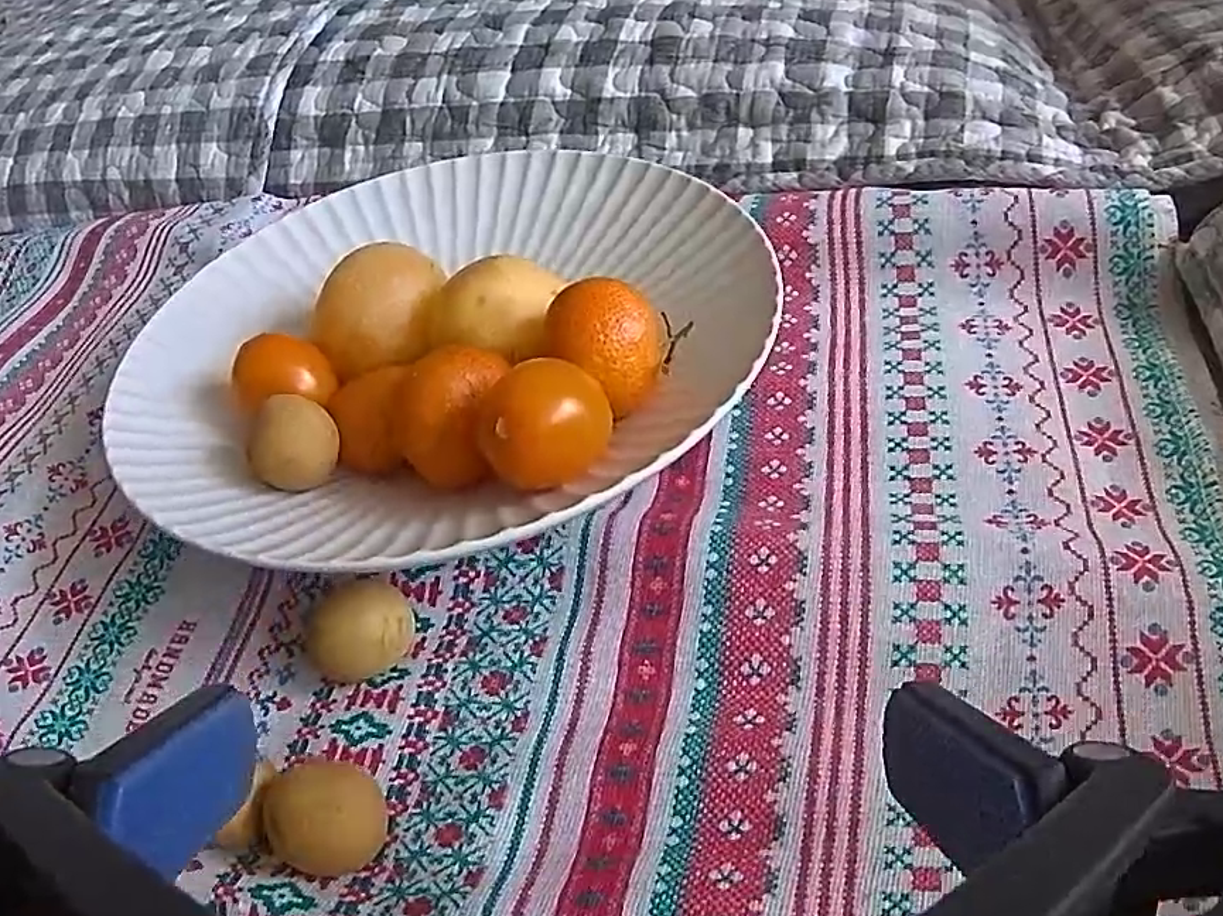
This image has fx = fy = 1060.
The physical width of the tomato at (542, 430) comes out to 3 centimetres.
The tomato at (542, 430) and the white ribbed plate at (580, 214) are 15 centimetres apart.
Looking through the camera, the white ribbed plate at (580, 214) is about 37 centimetres away.
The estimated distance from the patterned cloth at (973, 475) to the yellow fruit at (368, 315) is 18 centimetres.
